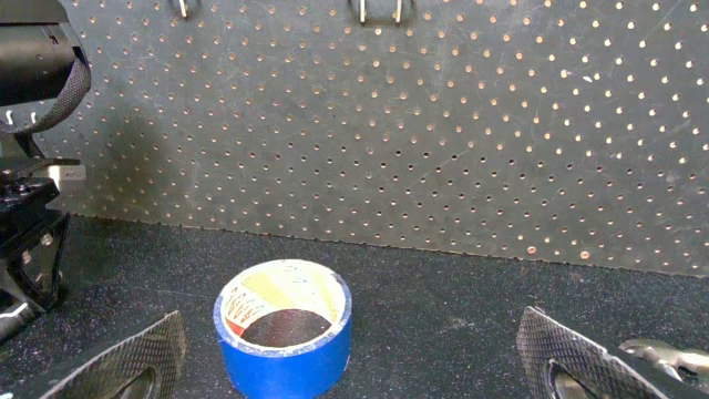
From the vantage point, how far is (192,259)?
13.67 inches

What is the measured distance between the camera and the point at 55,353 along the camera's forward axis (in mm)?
255

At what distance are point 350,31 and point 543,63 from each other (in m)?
0.156

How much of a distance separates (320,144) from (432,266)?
6.19 inches

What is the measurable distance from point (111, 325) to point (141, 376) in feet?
0.822

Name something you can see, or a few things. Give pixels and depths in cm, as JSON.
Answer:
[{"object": "blue tape roll", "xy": [286, 331], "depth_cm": 27.5}]

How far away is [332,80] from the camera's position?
317 millimetres

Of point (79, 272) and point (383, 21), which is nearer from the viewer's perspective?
point (383, 21)

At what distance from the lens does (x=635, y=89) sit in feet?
0.931

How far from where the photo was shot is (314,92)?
0.325 m

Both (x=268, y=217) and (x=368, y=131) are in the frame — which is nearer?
(x=368, y=131)

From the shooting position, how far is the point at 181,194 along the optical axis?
1.304ft

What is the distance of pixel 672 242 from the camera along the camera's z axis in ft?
1.091

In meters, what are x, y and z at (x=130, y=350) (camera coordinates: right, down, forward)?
(-0.046, 0.030, 0.074)

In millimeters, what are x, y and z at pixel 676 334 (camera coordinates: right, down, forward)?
(252, 102, 281)

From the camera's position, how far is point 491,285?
32.4 centimetres

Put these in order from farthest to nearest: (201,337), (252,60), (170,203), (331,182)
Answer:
1. (170,203)
2. (331,182)
3. (252,60)
4. (201,337)

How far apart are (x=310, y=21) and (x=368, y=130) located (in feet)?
0.336
